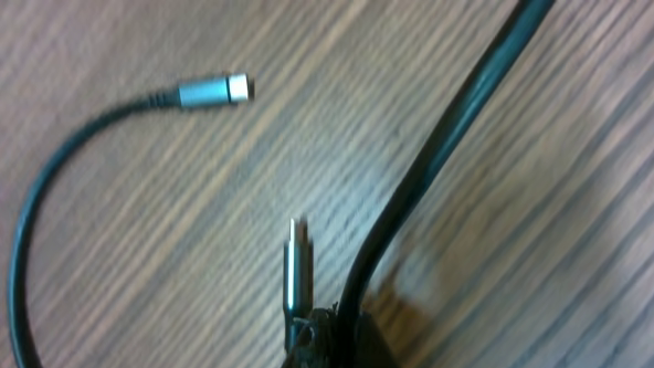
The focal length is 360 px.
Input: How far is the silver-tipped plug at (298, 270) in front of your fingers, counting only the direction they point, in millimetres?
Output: Around 32 millimetres to go.
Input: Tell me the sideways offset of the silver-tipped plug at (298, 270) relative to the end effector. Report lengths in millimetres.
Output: It comes to 18 millimetres left.
